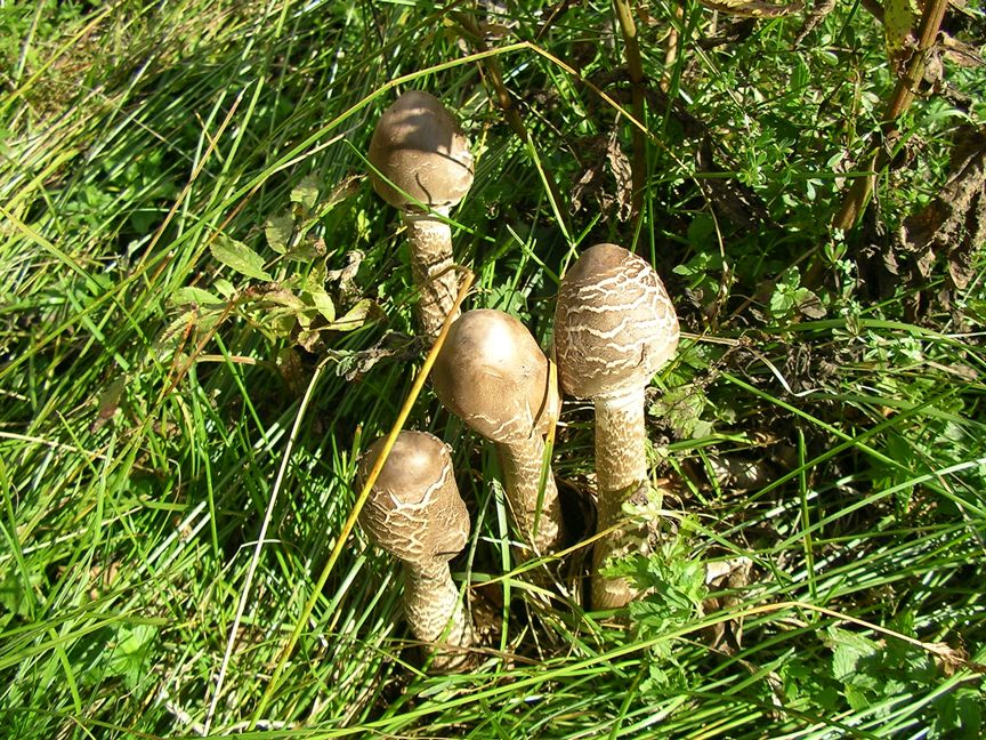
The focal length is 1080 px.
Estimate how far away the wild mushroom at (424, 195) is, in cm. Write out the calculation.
Opposite edges: (386, 108), (453, 305)
Actual size ≈ 11.1 cm
Apparent size = √((453 - 386)² + (305 - 108)²) = 208 px
Depth = focal length × actual size / apparent size = 1080 × 11.1 / 208 = 57.6 cm
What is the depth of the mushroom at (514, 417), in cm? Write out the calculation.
Opposite edges: (443, 344), (559, 539)
Actual size ≈ 10.6 cm
Apparent size = √((559 - 443)² + (539 - 344)²) = 227 px
Depth = focal length × actual size / apparent size = 1080 × 10.6 / 227 = 50.4 cm
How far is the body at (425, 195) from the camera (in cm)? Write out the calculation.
Opposite edges: (386, 108), (453, 305)
Actual size ≈ 11.1 cm
Apparent size = √((453 - 386)² + (305 - 108)²) = 208 px
Depth = focal length × actual size / apparent size = 1080 × 11.1 / 208 = 57.6 cm
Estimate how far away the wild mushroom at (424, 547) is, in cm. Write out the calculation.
Opposite edges: (397, 437), (462, 664)
Actual size ≈ 10.2 cm
Apparent size = √((462 - 397)² + (664 - 437)²) = 236 px
Depth = focal length × actual size / apparent size = 1080 × 10.2 / 236 = 46.7 cm
